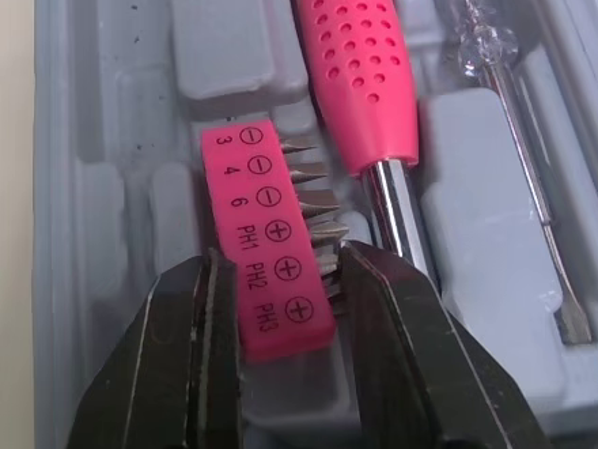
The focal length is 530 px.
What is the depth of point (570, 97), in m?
0.11
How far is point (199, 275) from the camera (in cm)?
8.5
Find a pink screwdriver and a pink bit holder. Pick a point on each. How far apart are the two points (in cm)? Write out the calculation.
Pink screwdriver: pixel (348, 27), depth ≈ 11.7 cm
Pink bit holder: pixel (253, 218), depth ≈ 10.1 cm
Offset across the image ≈ 4.7 cm
Depth offset = 11.7 - 10.1 = 1.6 cm
Straight-line distance = √(offset across the image² + depth offset²) = √(4.7² + 1.6²) = 5.0 cm
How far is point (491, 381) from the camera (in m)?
0.06
